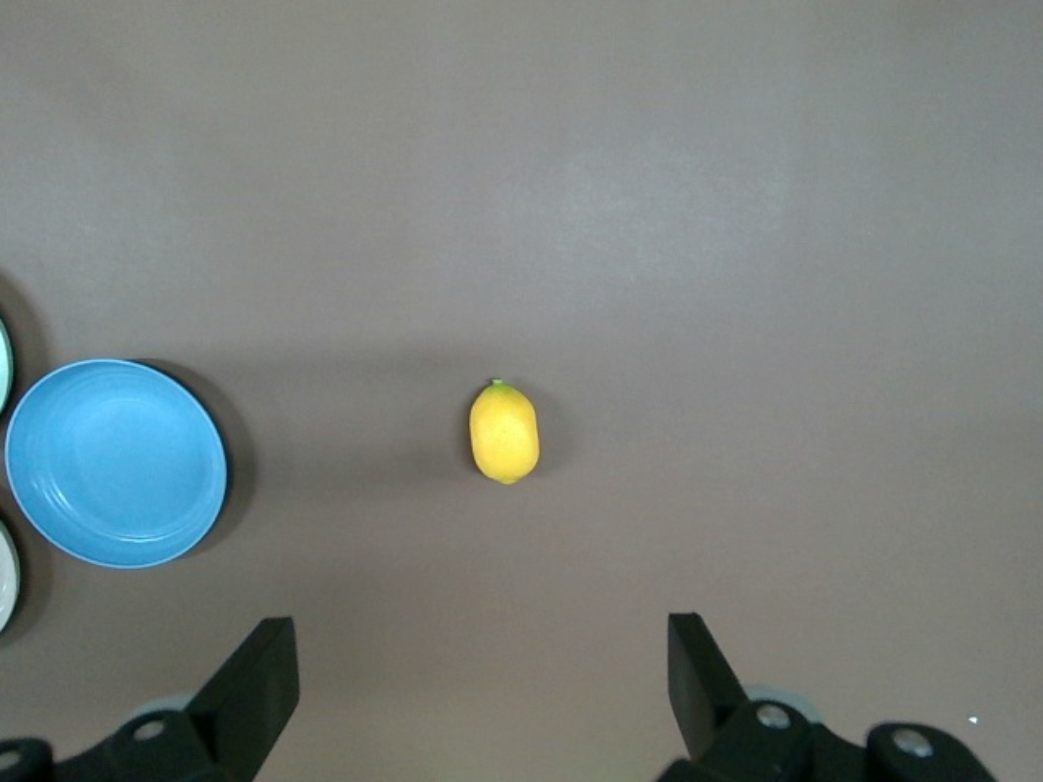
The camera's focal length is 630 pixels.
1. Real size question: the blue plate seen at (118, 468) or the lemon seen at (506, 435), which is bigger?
blue plate
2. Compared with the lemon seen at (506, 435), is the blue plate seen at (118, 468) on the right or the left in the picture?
left
